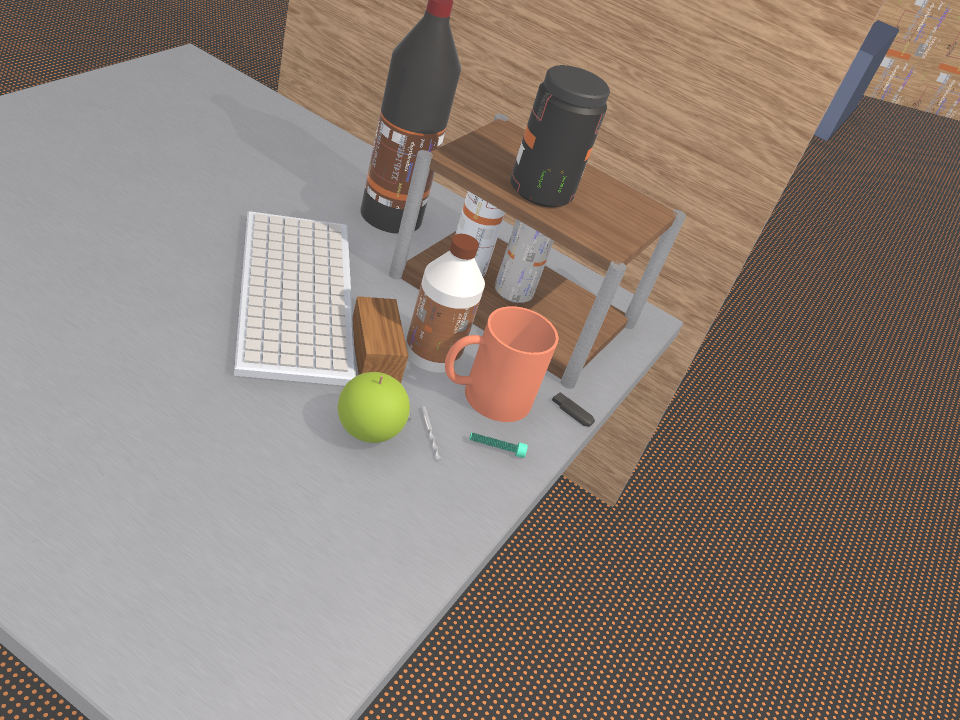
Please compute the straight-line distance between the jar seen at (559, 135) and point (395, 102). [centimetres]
I'd say 25.8 cm.
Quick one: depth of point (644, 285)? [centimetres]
Somewhere near 121.2 cm.
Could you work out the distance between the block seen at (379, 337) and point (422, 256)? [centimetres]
Estimated: 22.5 cm.
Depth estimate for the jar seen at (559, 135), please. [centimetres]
Roughly 101.6 cm.
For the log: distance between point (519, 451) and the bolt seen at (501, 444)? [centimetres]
Around 2.1 cm, point to point.
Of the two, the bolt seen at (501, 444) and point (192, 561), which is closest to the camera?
Point (192, 561) is closer to the camera.
